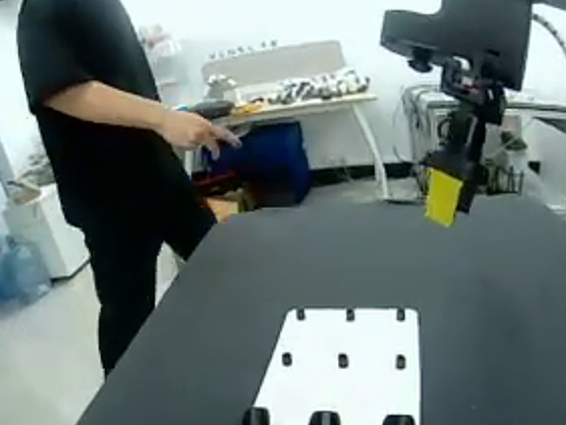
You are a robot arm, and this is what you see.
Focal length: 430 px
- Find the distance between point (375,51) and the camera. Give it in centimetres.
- Roughly 292.9 centimetres from the viewpoint.
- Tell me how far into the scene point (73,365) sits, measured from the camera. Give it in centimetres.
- That's 175.1 centimetres.
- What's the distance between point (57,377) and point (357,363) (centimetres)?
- It comes to 180.2 centimetres.
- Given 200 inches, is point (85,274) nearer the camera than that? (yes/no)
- yes
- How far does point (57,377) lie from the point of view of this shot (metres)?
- I'd say 1.680 metres.
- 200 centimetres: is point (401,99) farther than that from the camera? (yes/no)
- yes
